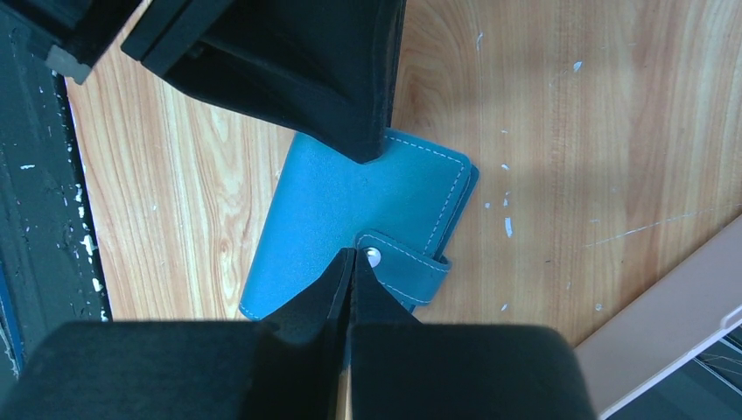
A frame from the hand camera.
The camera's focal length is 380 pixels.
Query: From the wrist camera view, how far is the card holder @ (382, 206) from the fingertips? Round it. Tell me briefly.
Result: Approximately 1 inch.
